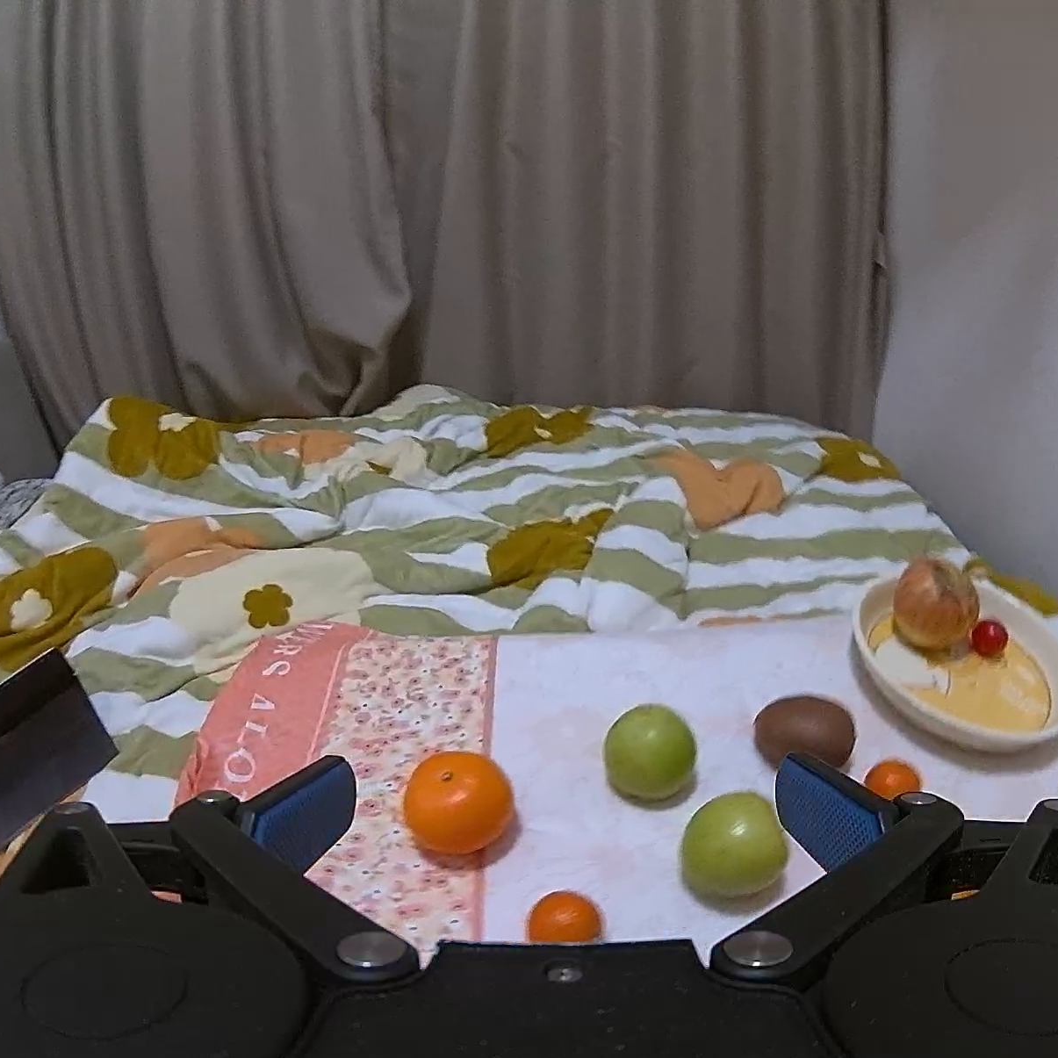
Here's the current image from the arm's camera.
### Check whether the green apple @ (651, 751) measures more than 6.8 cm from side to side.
no

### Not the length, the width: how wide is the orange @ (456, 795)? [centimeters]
Approximately 5.7 cm.

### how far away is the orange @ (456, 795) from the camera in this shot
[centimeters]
Its depth is about 32.0 cm.

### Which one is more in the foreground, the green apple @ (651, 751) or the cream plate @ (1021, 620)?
The green apple.

